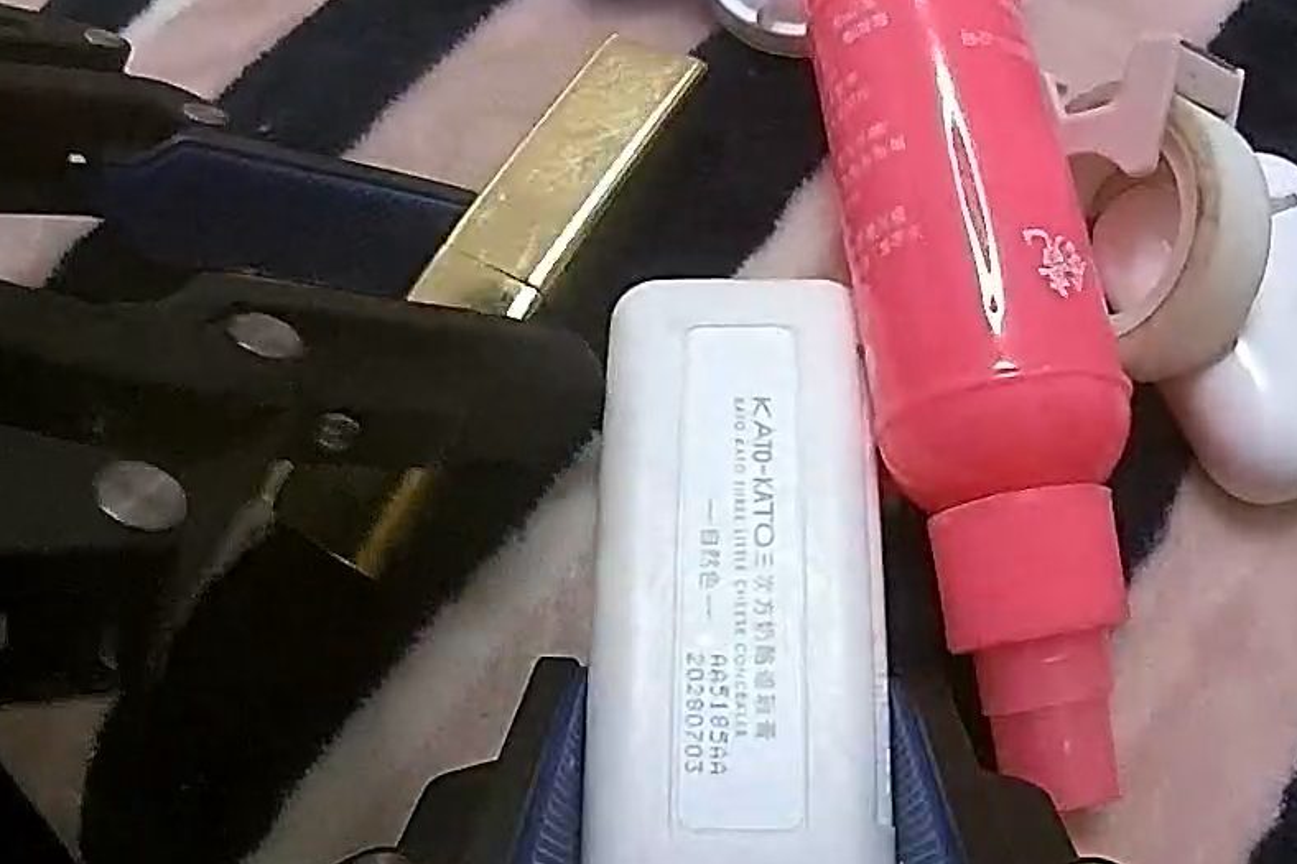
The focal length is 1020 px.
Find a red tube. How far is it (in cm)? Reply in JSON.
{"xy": [966, 246], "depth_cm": 11.5}
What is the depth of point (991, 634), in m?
0.109
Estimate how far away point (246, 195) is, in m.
0.120
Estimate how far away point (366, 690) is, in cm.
12.6
